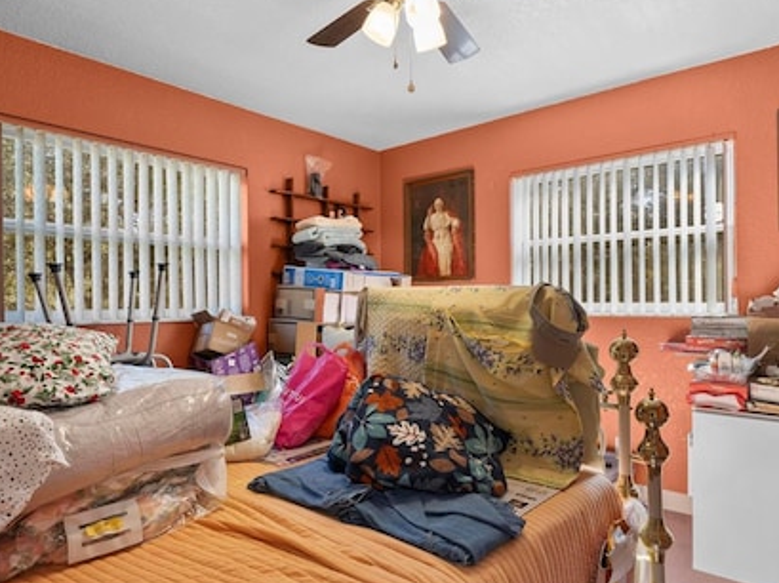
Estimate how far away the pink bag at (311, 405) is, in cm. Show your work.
Opposite edges: (324, 348), (292, 448)
Physical size ≈ 38.8 cm
Size in pixels = √((324 − 292)² + (448 − 348)²) = 105 px
Focal length ≈ 510 px
Distance = focal length × physical size ÷ size in pixels = 510 × 38.8 ÷ 105 = 188.5 cm
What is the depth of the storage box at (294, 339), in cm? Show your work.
Opposite edges: (267, 337), (320, 337)
Physical size ≈ 36.1 cm
Size in pixels = 320 − 267 = 53 px
Distance = focal length × physical size ÷ size in pixels = 510 × 36.1 ÷ 53 = 347.4 cm
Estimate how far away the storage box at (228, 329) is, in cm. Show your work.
Opposite edges: (195, 324), (257, 324)
Physical size ≈ 39.6 cm
Size in pixels = 257 − 195 = 62 px
Distance = focal length × physical size ÷ size in pixels = 510 × 39.6 ÷ 62 = 325.7 cm
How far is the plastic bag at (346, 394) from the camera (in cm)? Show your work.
Opposite edges: (347, 343), (328, 439)
Physical size ≈ 36.6 cm
Size in pixels = √((347 − 328)² + (439 − 343)²) = 98 px
Distance = focal length × physical size ÷ size in pixels = 510 × 36.6 ÷ 98 = 190.5 cm
